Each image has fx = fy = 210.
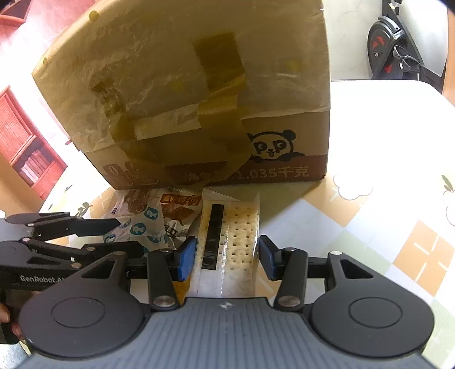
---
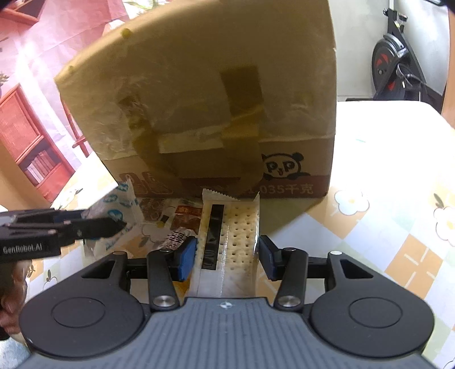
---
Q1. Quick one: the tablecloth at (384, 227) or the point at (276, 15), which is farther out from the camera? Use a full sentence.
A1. Ranking the point at (276, 15) and the tablecloth at (384, 227) by depth, the farther comes out as the tablecloth at (384, 227).

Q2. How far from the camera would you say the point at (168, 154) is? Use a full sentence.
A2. The camera is separated from the point at (168, 154) by 220 mm.

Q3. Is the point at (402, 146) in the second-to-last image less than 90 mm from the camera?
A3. No.

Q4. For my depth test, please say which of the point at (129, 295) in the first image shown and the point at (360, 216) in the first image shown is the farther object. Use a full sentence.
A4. Comparing how far the point at (129, 295) in the first image shown and the point at (360, 216) in the first image shown are from the camera, the farther is the point at (360, 216) in the first image shown.

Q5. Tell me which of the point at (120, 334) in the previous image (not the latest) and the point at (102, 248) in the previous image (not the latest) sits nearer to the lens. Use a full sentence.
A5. Of the two, the point at (120, 334) in the previous image (not the latest) and the point at (102, 248) in the previous image (not the latest), the one nearest the camera is the point at (120, 334) in the previous image (not the latest).

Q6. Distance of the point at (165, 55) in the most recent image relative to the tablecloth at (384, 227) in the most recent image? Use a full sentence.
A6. Taking depth into account, the tablecloth at (384, 227) in the most recent image and the point at (165, 55) in the most recent image are 259 mm apart.

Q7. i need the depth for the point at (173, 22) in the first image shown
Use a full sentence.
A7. The point at (173, 22) in the first image shown lies at roughly 105 mm from the camera.

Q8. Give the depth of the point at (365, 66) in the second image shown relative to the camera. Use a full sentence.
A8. The depth of the point at (365, 66) in the second image shown is 1149 mm.

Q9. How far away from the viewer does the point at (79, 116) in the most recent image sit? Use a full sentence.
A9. The point at (79, 116) in the most recent image lies at roughly 204 mm from the camera.

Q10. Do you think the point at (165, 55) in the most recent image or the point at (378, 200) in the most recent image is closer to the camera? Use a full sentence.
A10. Comparing how far the point at (165, 55) in the most recent image and the point at (378, 200) in the most recent image are from the camera, the nearer is the point at (165, 55) in the most recent image.

